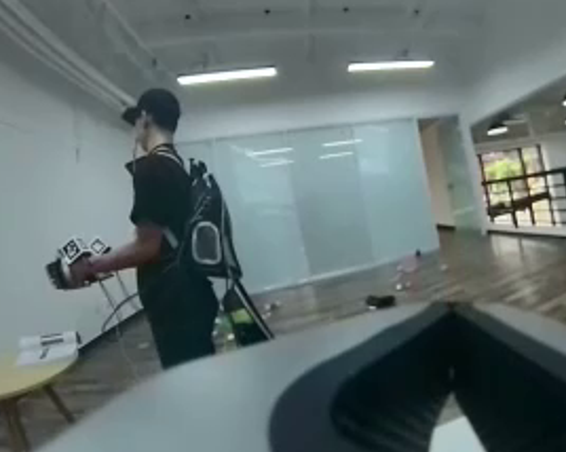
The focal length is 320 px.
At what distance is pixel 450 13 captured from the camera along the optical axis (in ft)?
10.742

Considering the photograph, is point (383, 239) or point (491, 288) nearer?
point (491, 288)

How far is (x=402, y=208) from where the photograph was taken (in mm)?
4557

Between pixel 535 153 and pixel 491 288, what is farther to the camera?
pixel 535 153

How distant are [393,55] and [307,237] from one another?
308.3 centimetres

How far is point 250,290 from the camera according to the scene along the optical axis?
184.12 inches

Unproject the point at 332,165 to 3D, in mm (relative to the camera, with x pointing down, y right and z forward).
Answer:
(-841, 664, 4567)

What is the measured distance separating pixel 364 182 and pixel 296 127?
124.1 centimetres

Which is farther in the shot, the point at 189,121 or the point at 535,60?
the point at 189,121

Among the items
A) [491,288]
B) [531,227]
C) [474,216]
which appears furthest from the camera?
[474,216]

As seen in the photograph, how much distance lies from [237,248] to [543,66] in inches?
179.57

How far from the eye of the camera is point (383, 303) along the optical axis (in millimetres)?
2976

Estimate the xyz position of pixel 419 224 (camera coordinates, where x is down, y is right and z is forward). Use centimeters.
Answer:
(3.5, 197.9, 456.9)

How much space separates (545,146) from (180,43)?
19.116ft

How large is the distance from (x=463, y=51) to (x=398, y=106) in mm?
1496

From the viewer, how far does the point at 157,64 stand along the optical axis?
3329mm

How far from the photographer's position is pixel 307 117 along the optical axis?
4.528m

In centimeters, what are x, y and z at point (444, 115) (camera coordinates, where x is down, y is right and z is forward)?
(-175.9, 245.7, 444.1)

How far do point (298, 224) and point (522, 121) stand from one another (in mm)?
3824

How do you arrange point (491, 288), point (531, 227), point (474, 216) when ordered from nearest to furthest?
point (491, 288), point (531, 227), point (474, 216)

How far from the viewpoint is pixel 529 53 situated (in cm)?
264.9

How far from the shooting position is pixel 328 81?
176.28 inches

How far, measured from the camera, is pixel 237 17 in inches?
141.35
